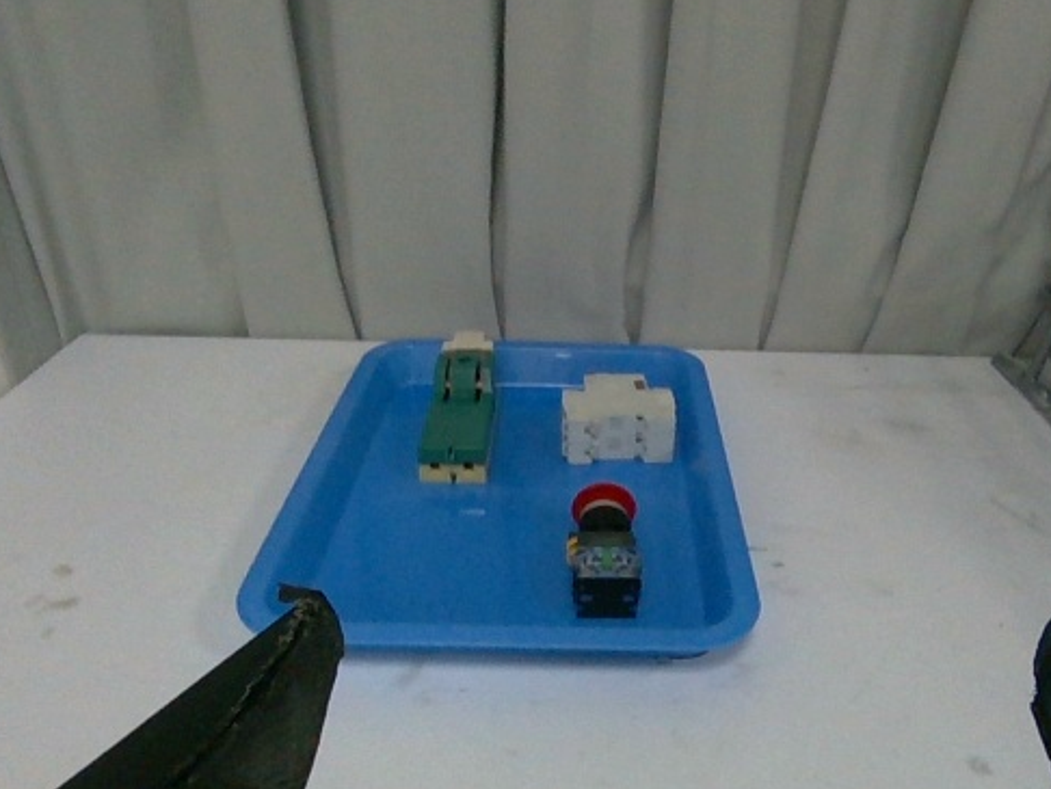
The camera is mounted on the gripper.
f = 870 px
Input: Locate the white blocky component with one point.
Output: (617, 418)
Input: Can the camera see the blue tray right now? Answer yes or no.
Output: Yes.
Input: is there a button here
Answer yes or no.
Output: Yes.
